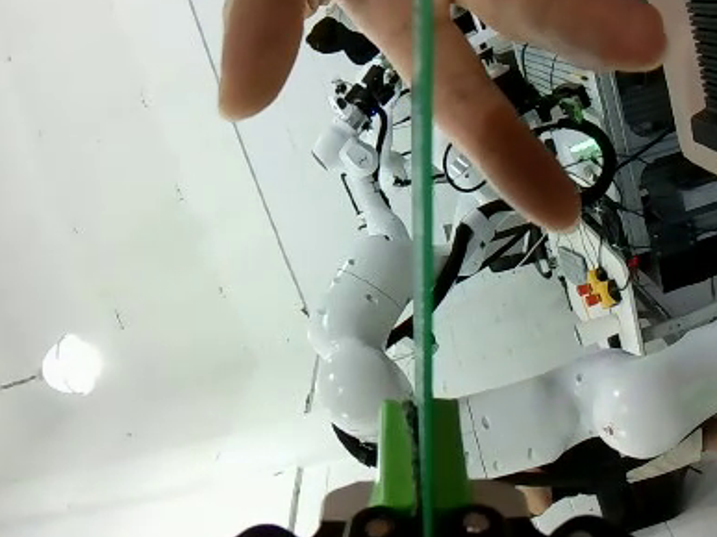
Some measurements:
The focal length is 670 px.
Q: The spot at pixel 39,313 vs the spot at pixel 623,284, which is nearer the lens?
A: spot at pixel 623,284
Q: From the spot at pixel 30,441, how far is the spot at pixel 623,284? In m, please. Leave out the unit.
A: 6.03
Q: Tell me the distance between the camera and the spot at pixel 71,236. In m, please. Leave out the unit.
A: 5.40
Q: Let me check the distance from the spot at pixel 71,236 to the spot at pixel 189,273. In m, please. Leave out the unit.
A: 1.10
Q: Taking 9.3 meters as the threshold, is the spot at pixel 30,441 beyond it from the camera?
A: Nope
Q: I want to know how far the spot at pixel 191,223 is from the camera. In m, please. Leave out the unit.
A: 5.46
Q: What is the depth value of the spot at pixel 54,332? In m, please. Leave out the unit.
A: 5.81
